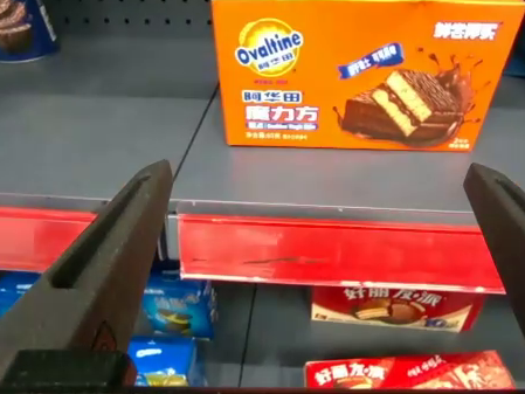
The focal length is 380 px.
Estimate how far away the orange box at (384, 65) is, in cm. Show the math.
Physical size ≈ 18.4 cm
Opposite edges: (218, 61), (502, 68)
Size in the image = √((502 − 218)² + (68 − 61)²) = 284 px
Distance from the camera = focal length × physical size / size in the image = 380 × 18.4 / 284 = 24.6 cm
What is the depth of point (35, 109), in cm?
32.0
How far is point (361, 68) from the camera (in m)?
0.248
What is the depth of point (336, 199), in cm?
23.6
